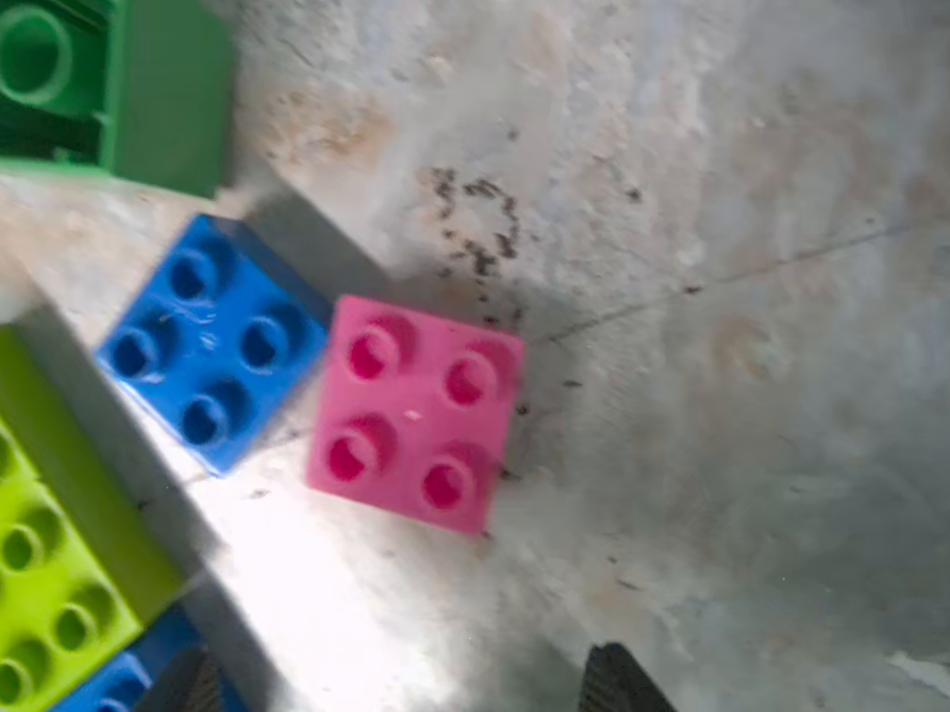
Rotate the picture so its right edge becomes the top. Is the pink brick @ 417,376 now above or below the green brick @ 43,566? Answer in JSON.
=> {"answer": "above"}
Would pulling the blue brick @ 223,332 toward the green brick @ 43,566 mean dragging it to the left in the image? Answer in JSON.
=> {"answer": "yes"}
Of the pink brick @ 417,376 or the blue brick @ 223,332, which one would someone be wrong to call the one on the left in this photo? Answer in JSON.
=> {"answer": "the pink brick"}
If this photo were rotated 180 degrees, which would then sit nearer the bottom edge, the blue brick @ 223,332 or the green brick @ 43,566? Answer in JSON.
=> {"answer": "the blue brick"}
